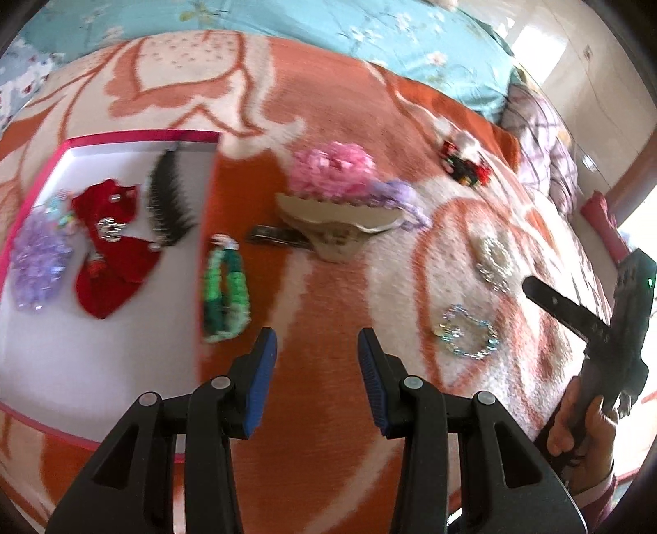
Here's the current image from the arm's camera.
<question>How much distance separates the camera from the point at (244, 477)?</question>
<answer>12.2 cm</answer>
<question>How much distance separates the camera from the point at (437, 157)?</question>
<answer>34.3 cm</answer>
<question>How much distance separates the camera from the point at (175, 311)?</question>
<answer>15.9 cm</answer>
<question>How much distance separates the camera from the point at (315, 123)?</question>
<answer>31.8 cm</answer>
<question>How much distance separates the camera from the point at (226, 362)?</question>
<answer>16.3 cm</answer>
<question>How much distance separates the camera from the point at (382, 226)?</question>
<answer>20.4 cm</answer>
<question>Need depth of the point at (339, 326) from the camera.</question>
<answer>17.9 cm</answer>
